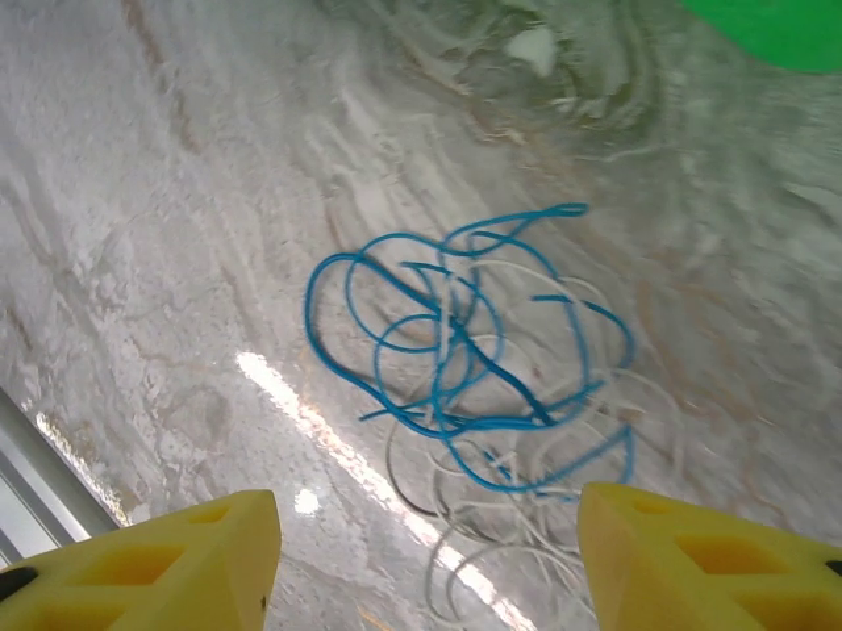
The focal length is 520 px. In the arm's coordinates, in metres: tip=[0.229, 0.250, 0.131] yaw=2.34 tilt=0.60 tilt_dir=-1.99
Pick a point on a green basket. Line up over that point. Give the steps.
Green basket: at (793, 33)
Spot straight below the gripper: (499, 433)
Error right in the image ≈ 0.100 m
Error up in the image ≈ 0.127 m
Image right, in the arm's axes = (cos(yaw), sin(yaw)) = (cos(2.34), sin(2.34)) = (-0.696, 0.718)
Image up, in the arm's axes = (-sin(yaw), cos(yaw)) = (-0.718, -0.696)
Move = error right × image right + error up × image up = 0.100 × (-0.696, 0.718) + 0.127 × (-0.718, -0.696) = (-0.161, -0.017) m
Goal = tip + move = (0.229, 0.250) + (-0.161, -0.017) = (0.068, 0.233) m
Length of the move = √((-0.161)² + (-0.017)²) = 0.162 m
Lined up before moving (within 0.02 m)? 0.162 ≥ 0.02, so no
